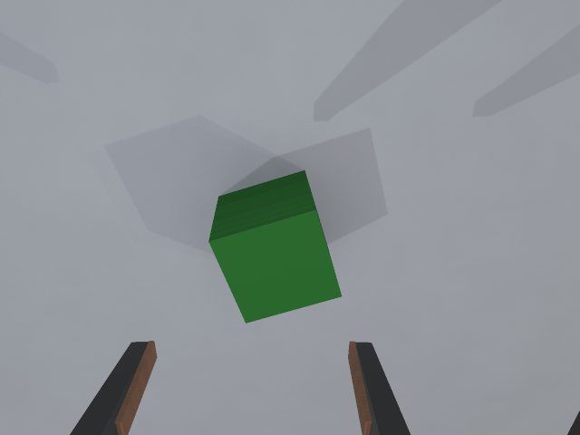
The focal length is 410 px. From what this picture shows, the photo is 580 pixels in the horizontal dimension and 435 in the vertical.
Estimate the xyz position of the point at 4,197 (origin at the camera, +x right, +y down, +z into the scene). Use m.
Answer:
(-0.154, -0.011, 0.224)

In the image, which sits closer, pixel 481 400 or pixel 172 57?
pixel 172 57

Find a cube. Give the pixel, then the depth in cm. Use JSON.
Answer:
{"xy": [273, 247], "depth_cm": 19.0}

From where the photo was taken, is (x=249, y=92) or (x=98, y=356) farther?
(x=98, y=356)

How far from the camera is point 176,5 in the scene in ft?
0.617

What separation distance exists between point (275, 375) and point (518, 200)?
0.649 ft

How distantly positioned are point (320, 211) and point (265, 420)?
18.1cm

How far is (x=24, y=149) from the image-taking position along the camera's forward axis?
0.698 feet

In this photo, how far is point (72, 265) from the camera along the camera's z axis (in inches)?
9.65

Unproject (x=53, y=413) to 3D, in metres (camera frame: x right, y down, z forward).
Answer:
(-0.170, 0.142, 0.300)

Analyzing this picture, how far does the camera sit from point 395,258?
0.258 meters

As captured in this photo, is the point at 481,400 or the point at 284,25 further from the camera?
the point at 481,400

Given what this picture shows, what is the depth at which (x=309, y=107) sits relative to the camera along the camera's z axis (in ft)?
0.697

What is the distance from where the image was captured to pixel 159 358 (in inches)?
11.12

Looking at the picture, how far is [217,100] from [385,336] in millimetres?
192

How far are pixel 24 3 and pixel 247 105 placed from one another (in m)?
0.107

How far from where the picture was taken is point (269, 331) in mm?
278

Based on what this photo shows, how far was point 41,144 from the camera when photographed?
212 mm
